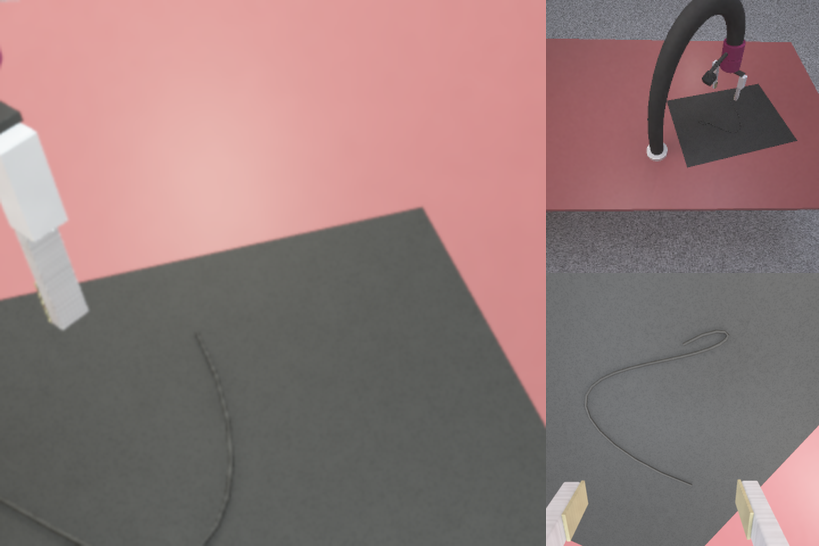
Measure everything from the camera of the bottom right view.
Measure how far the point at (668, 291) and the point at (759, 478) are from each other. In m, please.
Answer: 0.273 m
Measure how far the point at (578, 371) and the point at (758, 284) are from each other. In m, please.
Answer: 0.229 m
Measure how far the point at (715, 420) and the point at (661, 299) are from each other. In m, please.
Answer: 0.159 m
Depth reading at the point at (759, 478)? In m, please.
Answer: 0.356 m
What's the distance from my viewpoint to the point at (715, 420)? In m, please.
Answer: 0.323 m
